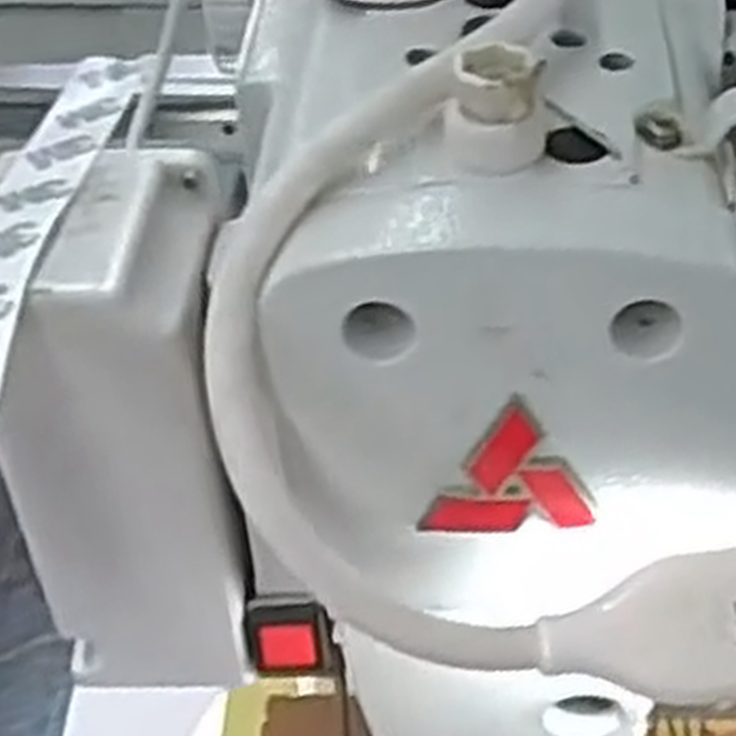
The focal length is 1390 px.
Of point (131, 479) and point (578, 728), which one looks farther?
point (578, 728)

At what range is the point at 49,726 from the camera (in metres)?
0.480

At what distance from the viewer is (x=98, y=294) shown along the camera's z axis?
0.862 ft

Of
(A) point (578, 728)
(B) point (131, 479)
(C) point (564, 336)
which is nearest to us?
(C) point (564, 336)

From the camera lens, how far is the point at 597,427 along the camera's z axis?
27.0 centimetres

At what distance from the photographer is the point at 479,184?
0.261 metres

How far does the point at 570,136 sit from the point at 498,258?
1.31 inches

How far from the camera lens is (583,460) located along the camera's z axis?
275 mm

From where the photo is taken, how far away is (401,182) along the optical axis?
26.4cm

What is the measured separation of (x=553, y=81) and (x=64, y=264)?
0.341ft

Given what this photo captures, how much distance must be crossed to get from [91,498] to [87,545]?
1.6cm

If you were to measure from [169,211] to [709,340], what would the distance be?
4.32 inches

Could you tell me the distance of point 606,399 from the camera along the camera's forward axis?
0.265 m

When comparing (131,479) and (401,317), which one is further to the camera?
(131,479)

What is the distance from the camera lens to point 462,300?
256 millimetres

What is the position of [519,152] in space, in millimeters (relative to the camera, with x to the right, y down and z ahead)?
(29, -41, 261)

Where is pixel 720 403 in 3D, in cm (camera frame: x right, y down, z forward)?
(6.8, 0.7, 26.3)

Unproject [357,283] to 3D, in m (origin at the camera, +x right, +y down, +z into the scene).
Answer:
(-0.002, -0.016, 0.257)

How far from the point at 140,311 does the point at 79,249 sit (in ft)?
0.057

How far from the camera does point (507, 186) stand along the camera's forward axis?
0.850 feet

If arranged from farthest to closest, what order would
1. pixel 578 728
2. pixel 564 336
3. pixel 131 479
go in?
pixel 578 728
pixel 131 479
pixel 564 336

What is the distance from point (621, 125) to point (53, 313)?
0.114m
